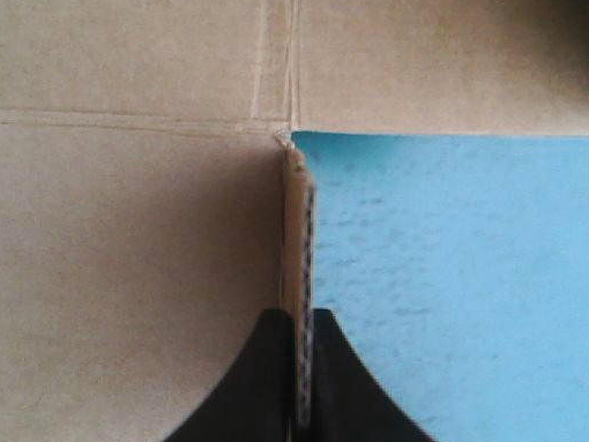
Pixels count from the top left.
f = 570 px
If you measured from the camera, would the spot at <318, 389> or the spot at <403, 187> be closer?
spot at <318, 389>

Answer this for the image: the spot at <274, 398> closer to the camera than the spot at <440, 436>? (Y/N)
Y

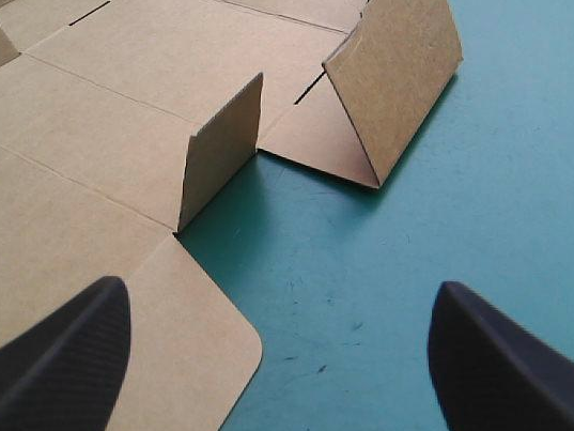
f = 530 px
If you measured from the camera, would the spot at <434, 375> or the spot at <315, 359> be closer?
spot at <434, 375>

